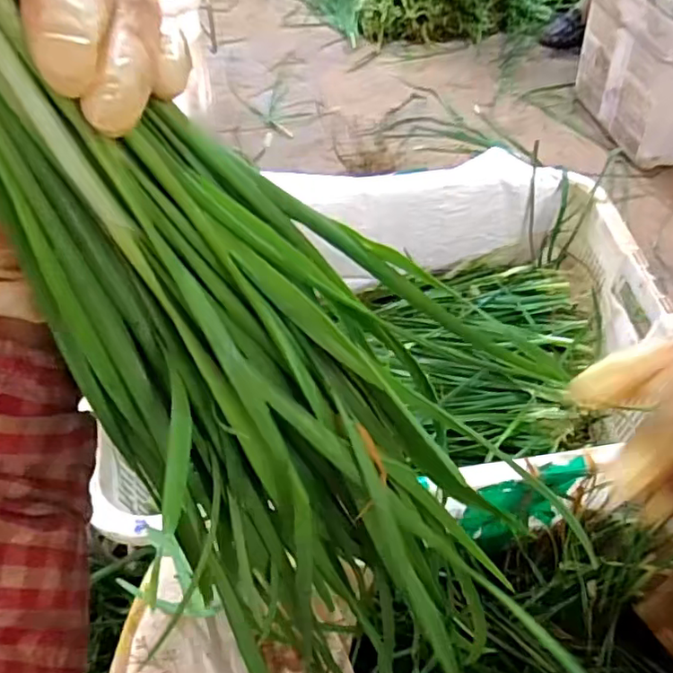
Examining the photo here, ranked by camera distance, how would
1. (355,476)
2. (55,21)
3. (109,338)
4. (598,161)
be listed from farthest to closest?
(598,161), (355,476), (109,338), (55,21)

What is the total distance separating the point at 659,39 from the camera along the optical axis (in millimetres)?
1280

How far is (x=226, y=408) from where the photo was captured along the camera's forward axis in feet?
0.733

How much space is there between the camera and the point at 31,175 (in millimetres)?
193

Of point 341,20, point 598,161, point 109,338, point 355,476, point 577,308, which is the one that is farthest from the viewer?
point 341,20

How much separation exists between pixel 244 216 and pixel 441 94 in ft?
5.220

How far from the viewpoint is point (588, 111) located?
1577 millimetres

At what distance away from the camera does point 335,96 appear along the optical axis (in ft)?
5.479

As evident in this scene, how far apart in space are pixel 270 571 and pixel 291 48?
1.832m

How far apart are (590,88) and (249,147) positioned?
0.866 metres

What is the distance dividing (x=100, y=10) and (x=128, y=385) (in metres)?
0.109

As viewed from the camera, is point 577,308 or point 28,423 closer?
point 28,423

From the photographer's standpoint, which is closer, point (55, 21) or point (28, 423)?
point (55, 21)

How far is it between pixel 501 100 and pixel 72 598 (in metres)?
1.686

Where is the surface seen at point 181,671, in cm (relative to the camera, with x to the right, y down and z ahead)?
(-11.1, 24.4, 39.1)

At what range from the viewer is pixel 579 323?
0.815 metres

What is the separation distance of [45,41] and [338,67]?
1.704 meters

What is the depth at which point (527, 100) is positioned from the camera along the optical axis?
5.426ft

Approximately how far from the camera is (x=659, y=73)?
1308 mm

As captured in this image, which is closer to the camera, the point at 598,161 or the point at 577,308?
the point at 577,308

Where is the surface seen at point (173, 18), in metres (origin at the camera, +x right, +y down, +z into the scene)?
(-0.286, -0.556, 1.253)

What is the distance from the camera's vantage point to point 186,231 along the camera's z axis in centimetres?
21.2

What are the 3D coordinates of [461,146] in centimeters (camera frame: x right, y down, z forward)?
(32.2, -44.1, 153.6)
